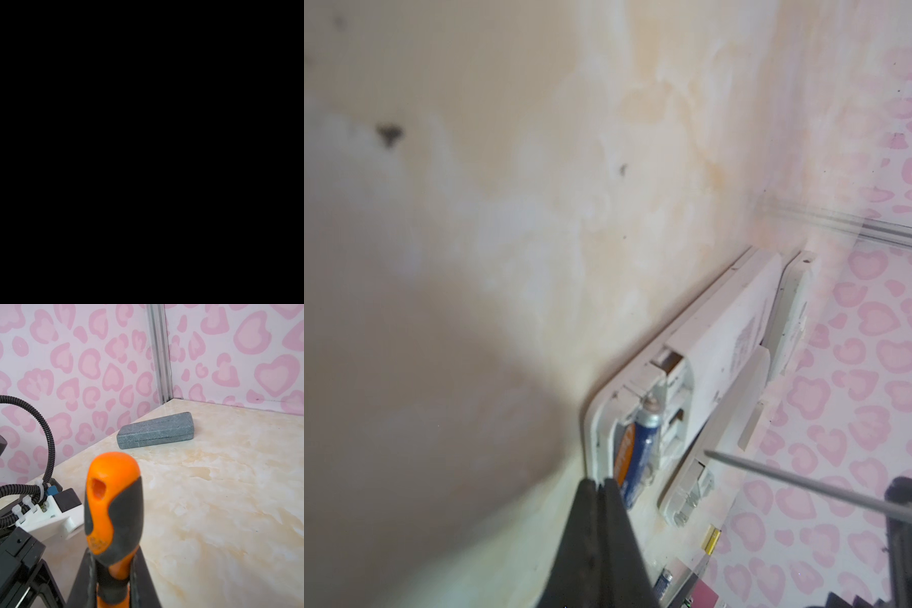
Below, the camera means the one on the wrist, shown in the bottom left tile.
**what depth is the spot at pixel (x=119, y=424) at
[centimetres] Leave out the unit.**
59.0

**Distance of the spot at pixel (x=139, y=392) from the lens, in centimetres? Leave out the unit.**
60.1

**Which one is more in the foreground, the spot at pixel (x=279, y=503) or the spot at pixel (x=24, y=498)?**
spot at pixel (x=24, y=498)

